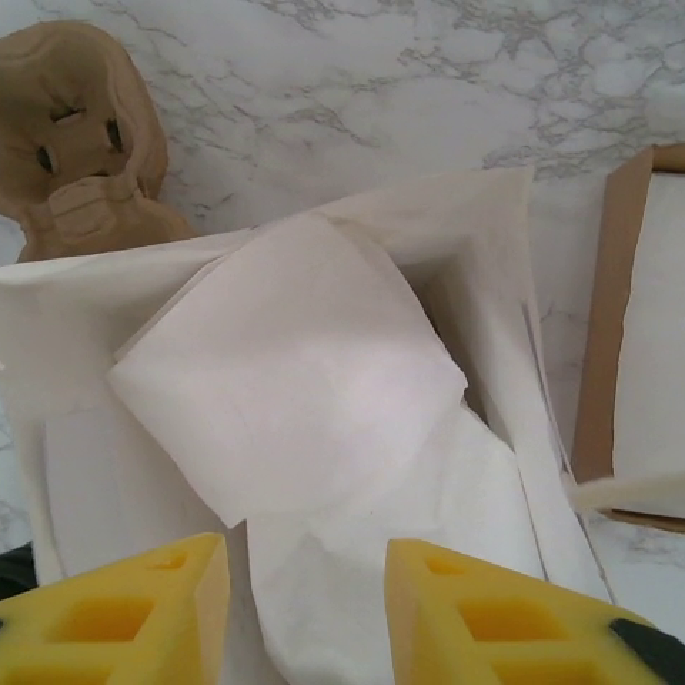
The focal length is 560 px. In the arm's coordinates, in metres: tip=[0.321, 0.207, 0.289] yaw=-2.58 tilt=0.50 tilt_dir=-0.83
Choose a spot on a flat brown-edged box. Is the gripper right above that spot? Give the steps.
Flat brown-edged box: pixel (668, 313)
Where the gripper would land: (350, 429)
Gap right in the image ≈ 0.196 m
Gap up in the image ≈ 0.074 m
Image right, in the arm's axes = (cos(yaw), sin(yaw)) = (cos(-2.58), sin(-2.58)) = (-0.846, -0.533)
Image up, in the arm's axes = (-sin(yaw), cos(yaw)) = (0.533, -0.846)
Move = gap right * image right + gap up * image up = 0.196 * (-0.846, -0.533) + 0.074 * (0.533, -0.846) = (-0.126, -0.167) m
Goal = tip + move = (0.321, 0.207) + (-0.126, -0.167) = (0.195, 0.040) m
Distance to move = sqrt((-0.126)^2 + (-0.167)^2) = 0.209 m
Lined up (within 0.02 m)? 0.209 >= 0.02, so no
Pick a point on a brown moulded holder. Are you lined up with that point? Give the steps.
Brown moulded holder: pixel (60, 136)
Where the gripper would land: (350, 429)
Gap right in the image ≈ -0.180 m
Gap up in the image ≈ 0.183 m
Image right, in the arm's axes = (cos(yaw), sin(yaw)) = (cos(-2.58), sin(-2.58)) = (-0.846, -0.533)
Image up, in the arm's axes = (-sin(yaw), cos(yaw)) = (0.533, -0.846)
Move = gap right * image right + gap up * image up = -0.180 * (-0.846, -0.533) + 0.183 * (0.533, -0.846) = (0.250, -0.059) m
Goal = tip + move = (0.321, 0.207) + (0.250, -0.059) = (0.571, 0.148) m
Distance to move = sqrt(0.250^2 + (-0.059)^2) = 0.257 m
Lined up (within 0.02 m)? 0.257 >= 0.02, so no
